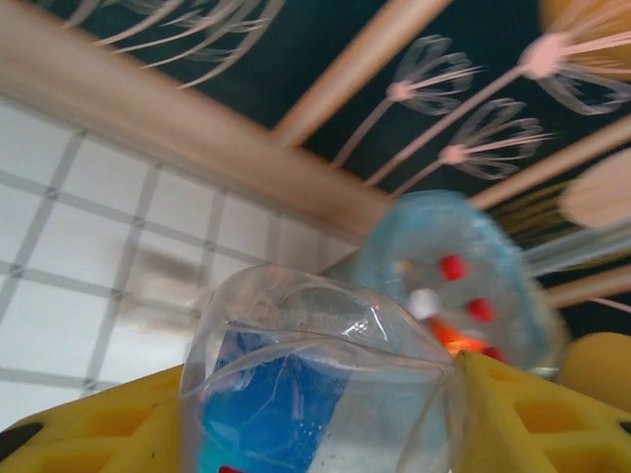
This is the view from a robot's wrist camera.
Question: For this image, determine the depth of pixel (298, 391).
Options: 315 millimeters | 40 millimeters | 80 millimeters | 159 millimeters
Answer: 80 millimeters

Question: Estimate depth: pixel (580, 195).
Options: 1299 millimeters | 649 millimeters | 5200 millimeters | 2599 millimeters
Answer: 649 millimeters

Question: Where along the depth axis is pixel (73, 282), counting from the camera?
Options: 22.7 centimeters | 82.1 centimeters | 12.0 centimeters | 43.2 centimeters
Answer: 43.2 centimeters

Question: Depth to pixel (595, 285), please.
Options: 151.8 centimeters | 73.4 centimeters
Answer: 73.4 centimeters

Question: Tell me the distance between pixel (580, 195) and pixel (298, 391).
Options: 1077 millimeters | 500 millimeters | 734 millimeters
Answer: 734 millimeters

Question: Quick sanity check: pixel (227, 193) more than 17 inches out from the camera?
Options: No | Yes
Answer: Yes

